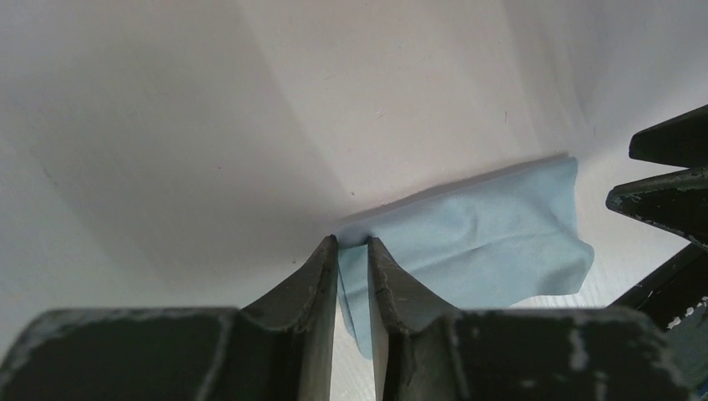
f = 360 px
What depth would a depth sensor at the camera report for the spot at pixel (x=445, y=256) (cm)?
Roughly 16.9 cm from the viewpoint.
I want to know how far the spot at pixel (x=323, y=193) is from the camera. Give it in cm.
It's roughly 14.9 cm from the lens.
depth of the spot at pixel (x=258, y=288)
Give it in cm.
I'd estimate 14.6 cm.
Find the depth of the spot at pixel (x=538, y=144). Give it in cm.
It's 17.9 cm away.
How far does the camera sit from the spot at pixel (x=526, y=290) (cm)?
Around 18.7 cm.
Along the viewing direction, how far away is the spot at pixel (x=312, y=17) (cm)?
Around 13.9 cm.
If I'm looking through this camera, how far away is the spot at pixel (x=417, y=257) (cm)?
I'd estimate 16.4 cm.
